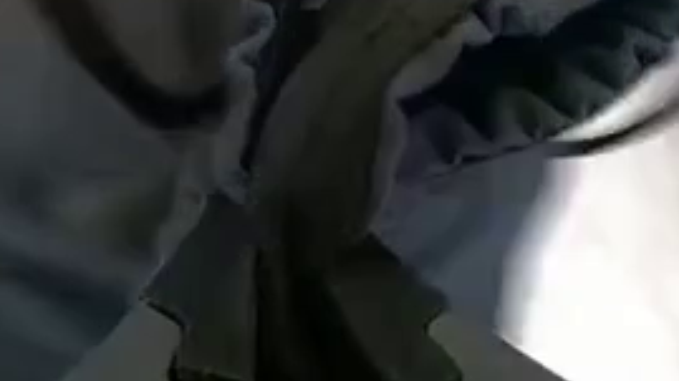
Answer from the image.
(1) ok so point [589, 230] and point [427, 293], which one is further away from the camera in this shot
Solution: Point [589, 230]
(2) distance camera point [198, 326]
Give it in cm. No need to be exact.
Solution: 7 cm
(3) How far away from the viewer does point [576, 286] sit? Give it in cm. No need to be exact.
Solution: 36 cm
